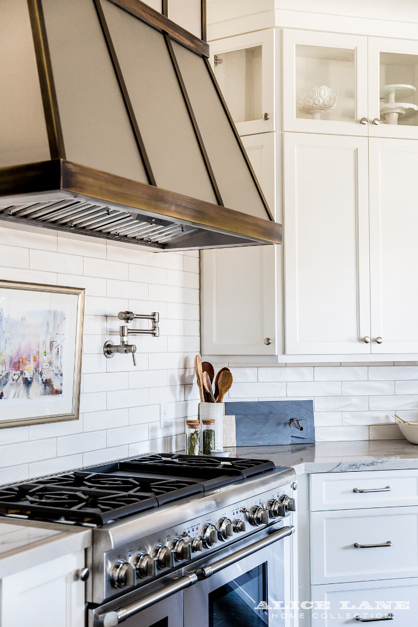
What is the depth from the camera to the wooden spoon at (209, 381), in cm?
315.4
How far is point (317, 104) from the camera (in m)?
3.102
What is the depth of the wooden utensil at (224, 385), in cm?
303.3
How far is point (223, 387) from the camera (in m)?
3.049
